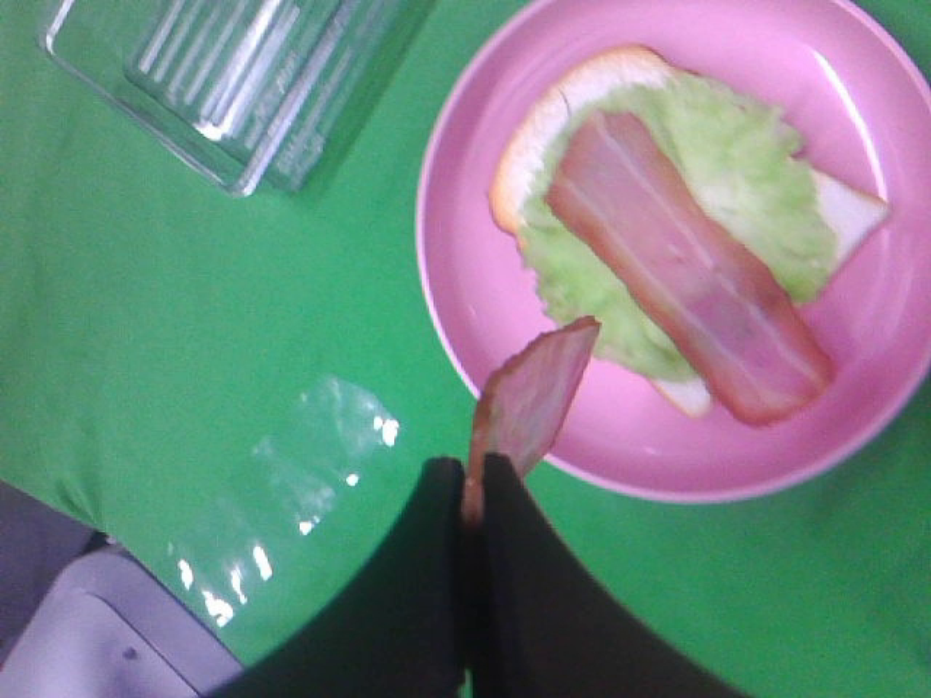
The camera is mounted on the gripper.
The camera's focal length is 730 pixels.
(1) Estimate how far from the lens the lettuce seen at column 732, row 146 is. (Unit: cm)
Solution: 28.5 cm
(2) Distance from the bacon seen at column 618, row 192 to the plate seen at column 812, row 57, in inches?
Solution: 3.6 in
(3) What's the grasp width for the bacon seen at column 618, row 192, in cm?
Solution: 4.3 cm
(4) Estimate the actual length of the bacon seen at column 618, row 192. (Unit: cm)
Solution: 13.8 cm
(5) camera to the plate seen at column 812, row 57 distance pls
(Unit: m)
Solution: 0.293 m
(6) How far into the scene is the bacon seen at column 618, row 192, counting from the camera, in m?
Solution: 0.296 m
